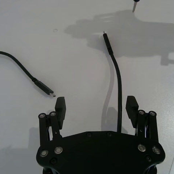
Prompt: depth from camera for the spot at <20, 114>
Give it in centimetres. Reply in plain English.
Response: Along the camera's viewing axis, the spot at <20, 114> is 18.4 cm out.

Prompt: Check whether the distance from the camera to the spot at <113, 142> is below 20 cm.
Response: yes

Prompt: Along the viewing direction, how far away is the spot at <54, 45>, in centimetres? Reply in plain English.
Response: The camera is separated from the spot at <54, 45> by 23.3 cm.

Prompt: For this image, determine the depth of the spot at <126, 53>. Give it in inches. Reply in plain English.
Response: The z-distance from the camera to the spot at <126, 53> is 9.0 in.

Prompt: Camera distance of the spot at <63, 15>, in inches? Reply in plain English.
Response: The distance from the camera to the spot at <63, 15> is 10.4 in.

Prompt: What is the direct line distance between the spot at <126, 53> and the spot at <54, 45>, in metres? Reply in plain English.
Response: The 3D distance between the spot at <126, 53> and the spot at <54, 45> comes to 0.117 m.

